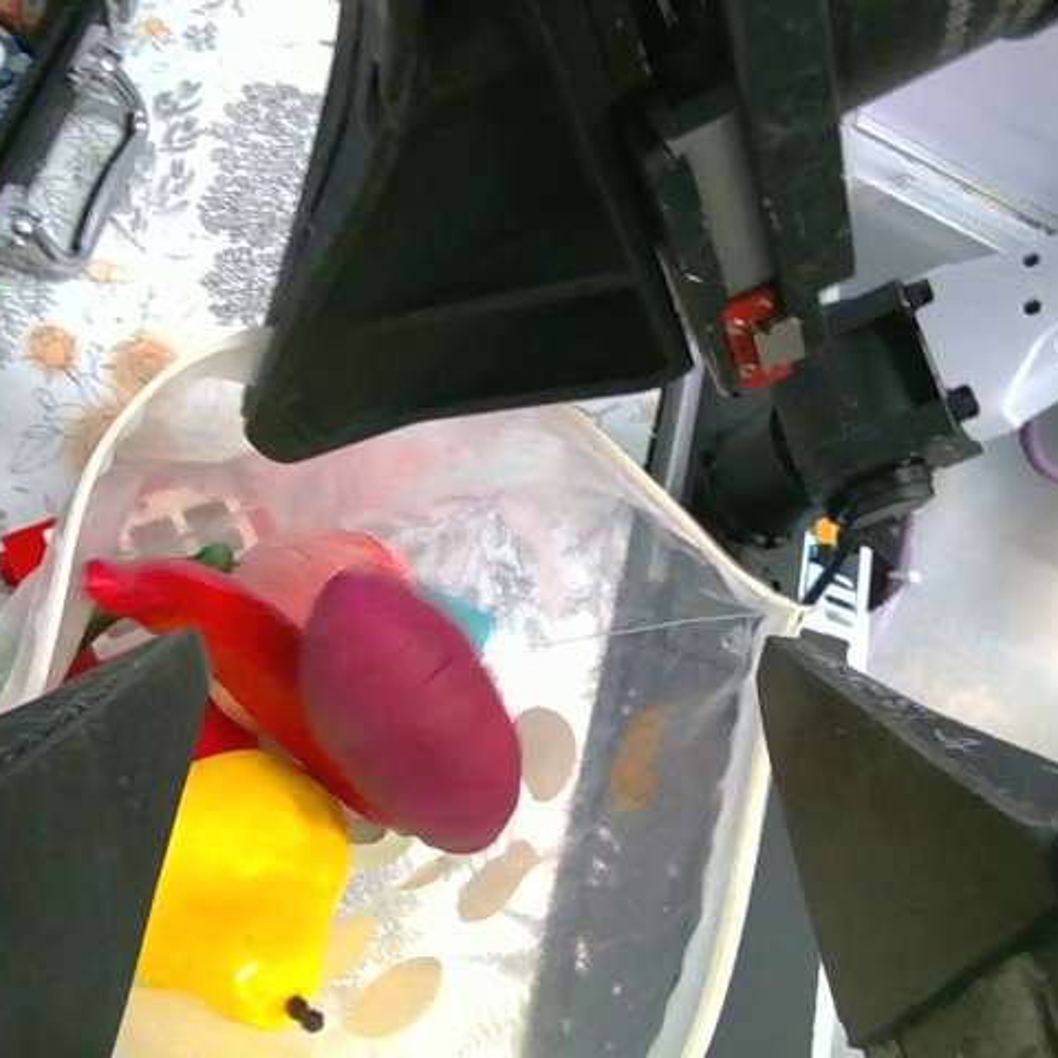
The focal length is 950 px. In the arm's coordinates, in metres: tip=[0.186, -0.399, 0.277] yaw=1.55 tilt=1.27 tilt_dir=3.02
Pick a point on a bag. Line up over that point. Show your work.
Bag: at (580, 920)
Where the gripper would land: (352, 755)
Offset right in the picture ≈ 0.134 m
Offset up in the picture ≈ -0.038 m
Picture right, in the arm's axes = (cos(yaw), sin(yaw)) = (cos(1.55), sin(1.55)) = (0.021, 1.000)
Picture up, in the arm's axes = (-sin(yaw), cos(yaw)) = (-1.000, 0.021)
Move = offset right × picture right + offset up × picture up = 0.134 × (0.021, 1.000) + (-0.038) × (-1.000, 0.021) = (0.041, 0.133) m
Target = tip + move = (0.186, -0.399) + (0.041, 0.133) = (0.227, -0.266) m
Distance to move = √(0.041² + 0.133²) = 0.139 m
Lined up before moving (within 0.02 m)? 0.139 ≥ 0.02, so no
